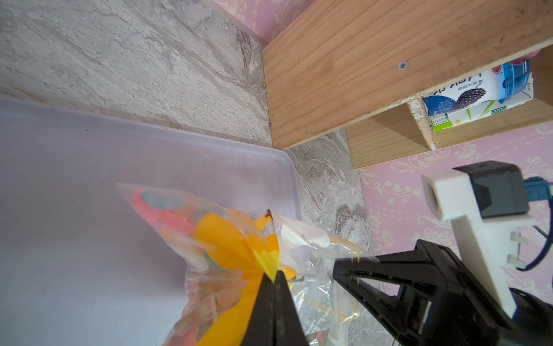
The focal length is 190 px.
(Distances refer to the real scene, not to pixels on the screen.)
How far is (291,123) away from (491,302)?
273mm

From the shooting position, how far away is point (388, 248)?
656mm

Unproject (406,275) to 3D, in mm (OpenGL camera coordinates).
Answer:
(105, -78, -153)

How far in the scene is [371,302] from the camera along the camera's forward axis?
17.2cm

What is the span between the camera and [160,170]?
0.649 ft

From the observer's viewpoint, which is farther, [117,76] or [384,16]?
[384,16]

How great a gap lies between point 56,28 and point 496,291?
380mm

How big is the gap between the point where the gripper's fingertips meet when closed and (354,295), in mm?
124

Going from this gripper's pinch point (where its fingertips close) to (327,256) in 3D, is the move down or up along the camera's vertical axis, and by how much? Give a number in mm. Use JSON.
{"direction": "down", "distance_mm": 27}

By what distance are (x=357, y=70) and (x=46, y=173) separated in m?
0.321

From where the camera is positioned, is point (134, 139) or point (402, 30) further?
point (402, 30)

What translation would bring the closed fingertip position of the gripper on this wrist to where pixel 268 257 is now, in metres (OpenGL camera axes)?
(-0.003, 0.011, 0.003)

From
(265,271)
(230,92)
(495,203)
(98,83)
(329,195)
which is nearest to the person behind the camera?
(265,271)

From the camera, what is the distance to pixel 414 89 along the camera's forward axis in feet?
0.693

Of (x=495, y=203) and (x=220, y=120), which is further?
(x=220, y=120)

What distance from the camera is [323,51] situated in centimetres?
29.1

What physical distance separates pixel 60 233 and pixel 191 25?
272 mm

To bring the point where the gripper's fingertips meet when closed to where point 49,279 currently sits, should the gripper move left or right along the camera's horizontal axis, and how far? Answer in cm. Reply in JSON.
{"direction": "left", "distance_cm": 15.0}

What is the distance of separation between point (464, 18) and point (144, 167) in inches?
13.29

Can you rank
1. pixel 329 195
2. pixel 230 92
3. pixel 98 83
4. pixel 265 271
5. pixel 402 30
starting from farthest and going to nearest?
pixel 329 195 → pixel 230 92 → pixel 402 30 → pixel 98 83 → pixel 265 271

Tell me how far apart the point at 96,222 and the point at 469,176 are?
0.274m

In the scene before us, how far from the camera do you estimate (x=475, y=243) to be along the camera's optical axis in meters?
0.131

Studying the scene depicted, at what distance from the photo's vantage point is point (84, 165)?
0.510ft

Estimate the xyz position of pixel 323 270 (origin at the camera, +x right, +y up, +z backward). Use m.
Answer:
(0.047, -0.090, -0.184)

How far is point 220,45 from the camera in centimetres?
30.5

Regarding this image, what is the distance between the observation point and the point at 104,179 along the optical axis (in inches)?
6.39

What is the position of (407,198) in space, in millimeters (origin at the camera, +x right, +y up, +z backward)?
(431, -86, -625)
